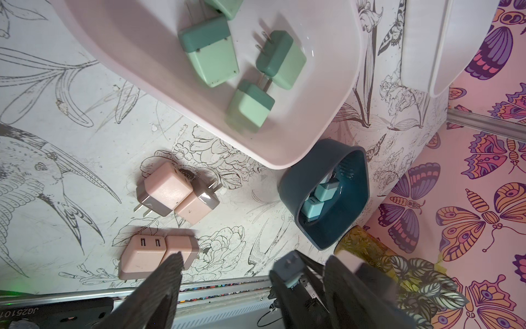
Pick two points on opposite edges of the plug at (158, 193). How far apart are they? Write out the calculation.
Physical span ~ 4.4 cm
Opposite edges: (145, 179), (174, 209)
Span in the image = sqrt((174 - 145)**2 + (209 - 179)**2) = 42 px
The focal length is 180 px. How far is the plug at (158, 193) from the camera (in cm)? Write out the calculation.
Distance from the camera = focal length * physical span / span in the image = 180 * 4.4 / 42 = 18.9 cm
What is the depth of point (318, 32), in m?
0.219
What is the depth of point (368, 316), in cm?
7.1
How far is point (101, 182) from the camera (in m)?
0.188
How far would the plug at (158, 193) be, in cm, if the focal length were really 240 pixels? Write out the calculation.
Distance from the camera = focal length * physical span / span in the image = 240 * 4.4 / 42 = 25.1 cm
